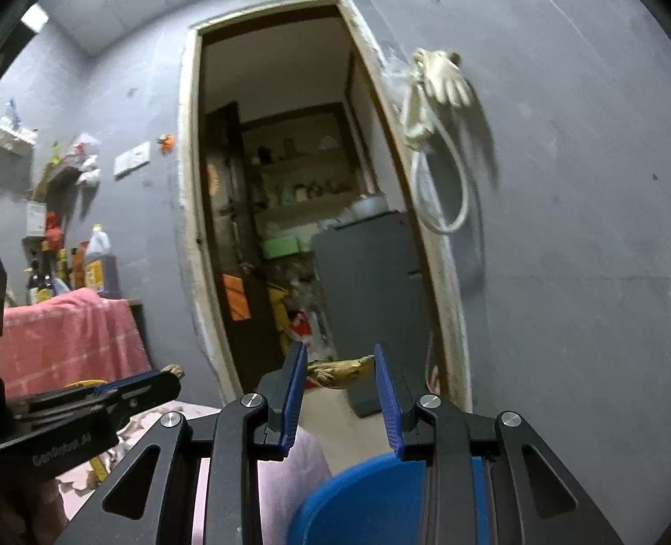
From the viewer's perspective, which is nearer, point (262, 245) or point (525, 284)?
point (525, 284)

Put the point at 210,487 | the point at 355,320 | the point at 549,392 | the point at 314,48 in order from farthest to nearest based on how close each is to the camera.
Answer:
the point at 314,48 > the point at 355,320 > the point at 549,392 > the point at 210,487

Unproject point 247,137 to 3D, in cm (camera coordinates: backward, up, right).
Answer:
(-202.1, 114.2, -74.3)

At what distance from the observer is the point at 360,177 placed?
1.953 metres

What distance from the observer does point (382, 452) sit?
832 millimetres

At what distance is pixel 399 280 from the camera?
1131 millimetres

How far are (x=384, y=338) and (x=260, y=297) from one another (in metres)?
0.780

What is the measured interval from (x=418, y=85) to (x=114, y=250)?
1082 mm

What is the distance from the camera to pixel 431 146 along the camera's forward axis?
0.735 metres

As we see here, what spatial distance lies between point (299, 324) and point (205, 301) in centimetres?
95.2

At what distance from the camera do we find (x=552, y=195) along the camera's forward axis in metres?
0.396

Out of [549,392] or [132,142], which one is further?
[132,142]

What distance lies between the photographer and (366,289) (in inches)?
43.95

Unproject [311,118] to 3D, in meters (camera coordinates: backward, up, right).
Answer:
(-2.021, 1.288, -0.204)

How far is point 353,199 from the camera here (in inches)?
81.20

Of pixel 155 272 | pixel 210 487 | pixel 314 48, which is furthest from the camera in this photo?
pixel 314 48

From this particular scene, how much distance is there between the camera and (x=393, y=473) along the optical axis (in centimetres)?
30.0

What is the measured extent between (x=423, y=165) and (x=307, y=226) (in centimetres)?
140.2

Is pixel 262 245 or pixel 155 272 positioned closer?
pixel 155 272

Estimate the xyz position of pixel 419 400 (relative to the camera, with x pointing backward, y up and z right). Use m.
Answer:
(-0.078, -0.041, 0.027)

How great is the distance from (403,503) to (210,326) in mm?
672

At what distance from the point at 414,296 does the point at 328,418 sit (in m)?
0.707

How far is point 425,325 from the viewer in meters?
1.126
